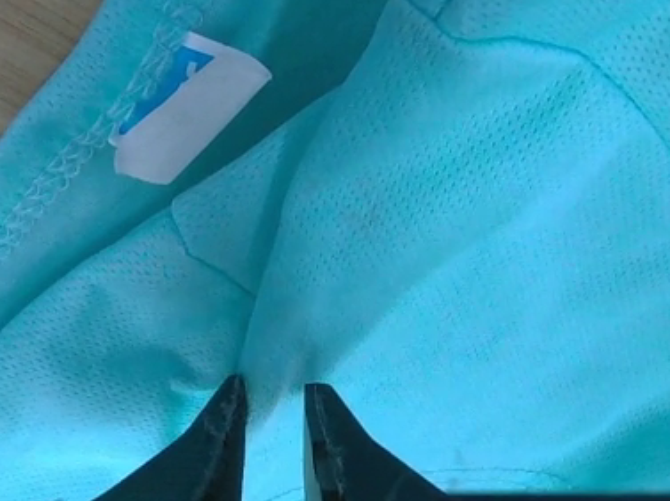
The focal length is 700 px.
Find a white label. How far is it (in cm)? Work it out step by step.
Location: (214, 79)
Edges: (135, 179), (233, 50)
Size in the image = √((233 − 135)² + (179 − 50)²) = 162 px
True size ≈ 2.5 cm
Distance = focal length × true size / size in the image = 700 × 2.5 / 162 = 10.8 cm
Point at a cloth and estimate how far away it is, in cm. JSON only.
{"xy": [530, 199], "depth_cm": 12.7}
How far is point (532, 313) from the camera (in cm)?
15.6
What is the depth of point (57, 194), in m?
0.118
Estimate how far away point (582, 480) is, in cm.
20.5
